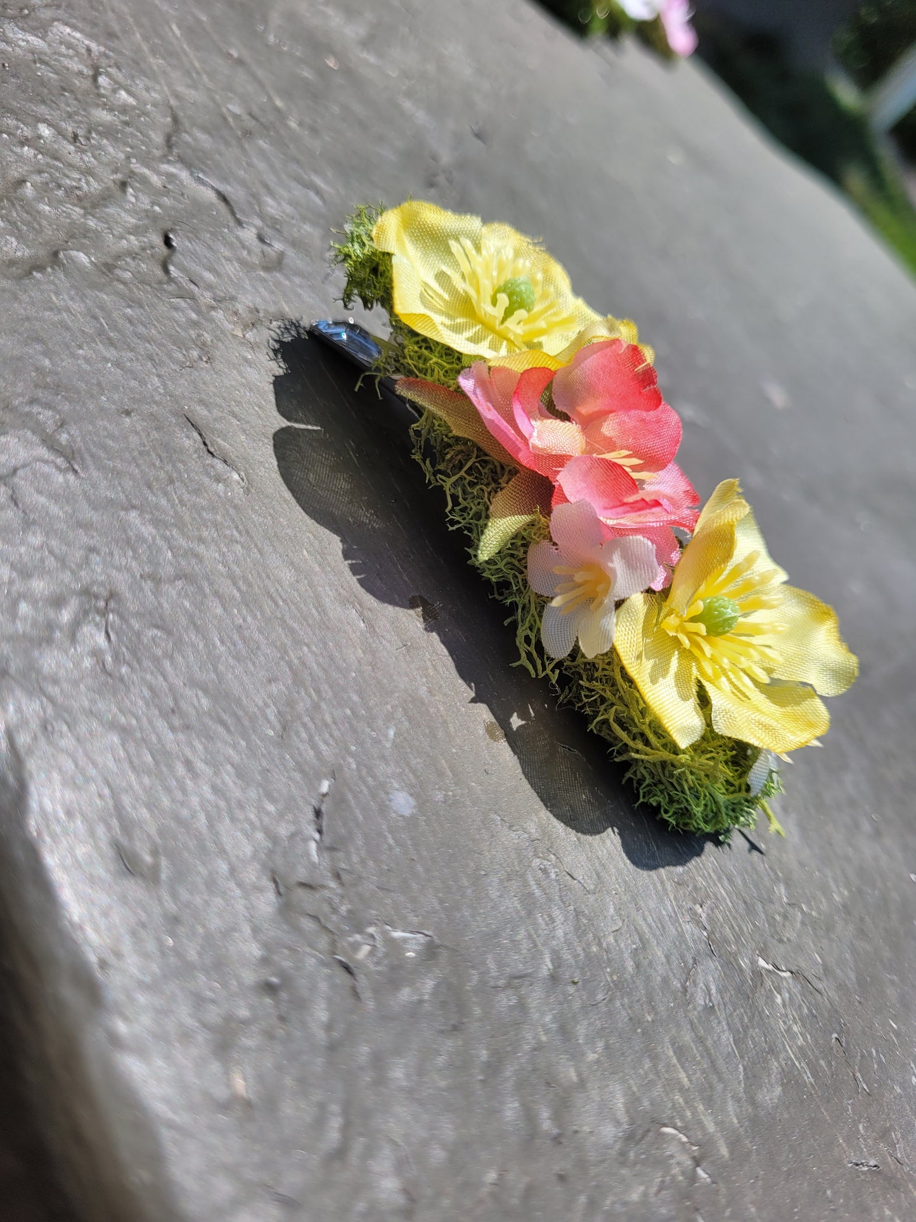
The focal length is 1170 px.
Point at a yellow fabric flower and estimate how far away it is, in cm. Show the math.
Pixel: (734, 638)
Edge pixels: (685, 548), (795, 748)
Size in the image = √((795 - 685)² + (748 - 548)²) = 228 px
True size ≈ 2.8 cm
Distance = focal length · true size / size in the image = 1170 · 2.8 / 228 = 14.4 cm
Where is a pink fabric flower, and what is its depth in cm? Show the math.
Pixel: (587, 406)
Edge pixels: (468, 396), (678, 420)
Size in the image = √((678 - 468)² + (420 - 396)²) = 211 px
True size ≈ 2.5 cm
Distance = focal length · true size / size in the image = 1170 · 2.5 / 211 = 13.9 cm
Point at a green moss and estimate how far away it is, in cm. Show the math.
Pixel: (574, 678)
Edge pixels: (335, 248), (716, 835)
Size in the image = √((716 - 335)² + (835 - 248)²) = 700 px
True size ≈ 8.7 cm
Distance = focal length · true size / size in the image = 1170 · 8.7 / 700 = 14.5 cm
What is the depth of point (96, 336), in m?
0.14
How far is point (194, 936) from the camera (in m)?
0.11
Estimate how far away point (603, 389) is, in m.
0.14
